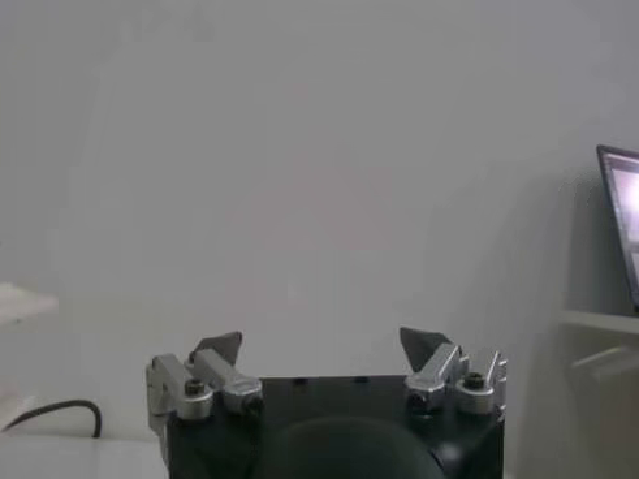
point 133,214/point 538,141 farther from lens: point 538,141
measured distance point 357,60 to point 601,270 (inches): 19
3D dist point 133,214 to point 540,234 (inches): 23
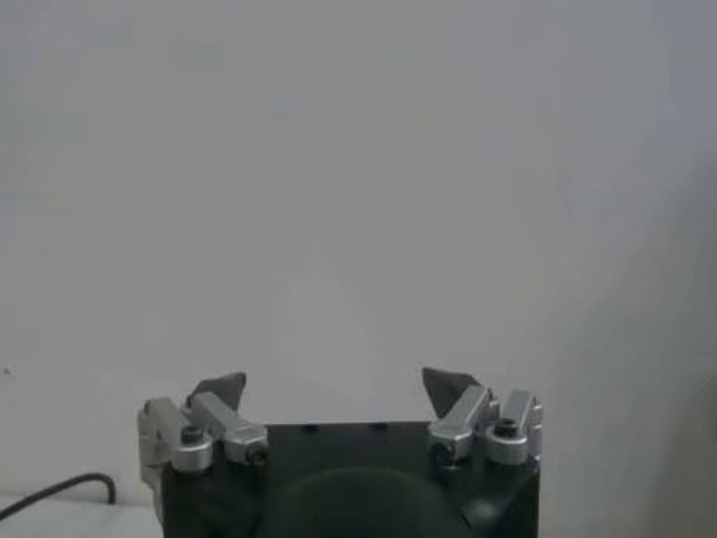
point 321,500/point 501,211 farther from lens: point 501,211
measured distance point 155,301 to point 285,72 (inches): 10
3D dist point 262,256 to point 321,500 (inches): 14
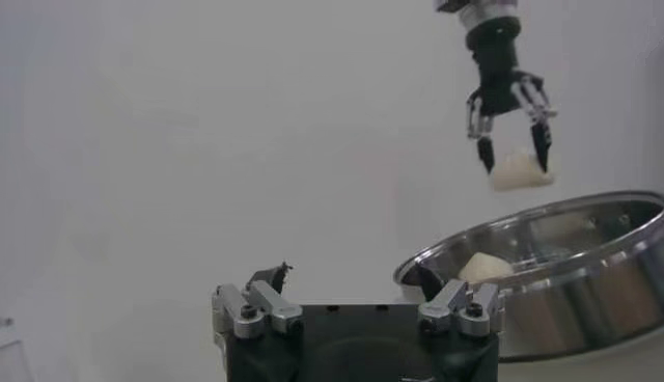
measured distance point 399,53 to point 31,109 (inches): 27
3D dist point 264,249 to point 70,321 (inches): 14
